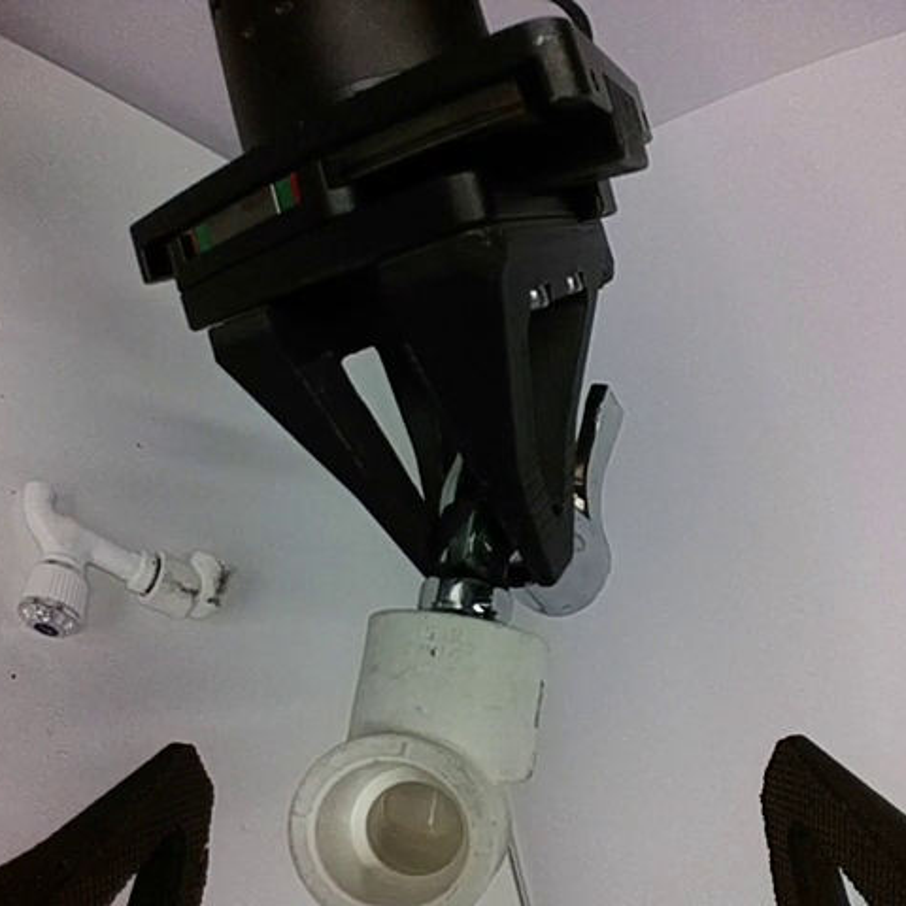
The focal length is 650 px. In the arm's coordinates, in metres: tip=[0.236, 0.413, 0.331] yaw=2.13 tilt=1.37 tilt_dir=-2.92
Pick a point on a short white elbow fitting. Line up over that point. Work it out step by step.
Short white elbow fitting: pixel (399, 822)
Going straight down, the gripper lands at: (434, 788)
Gap right in the image ~ 0.003 m
Gap up in the image ~ -0.004 m
Image right, in the arm's axes = (cos(yaw), sin(yaw)) = (cos(2.13), sin(2.13)) = (-0.531, 0.848)
Image up, in the arm's axes = (-sin(yaw), cos(yaw)) = (-0.848, -0.531)
Move = gap right * image right + gap up * image up = 0.003 * (-0.531, 0.848) + (-0.004) * (-0.848, -0.531) = (0.002, 0.005) m
New position = tip + move = (0.236, 0.413) + (0.002, 0.005) = (0.238, 0.418) m
Distance to move = sqrt(0.002**2 + 0.005**2) = 0.005 m
Lined up before the move (within 0.02 m)? 0.005 < 0.02, so yes
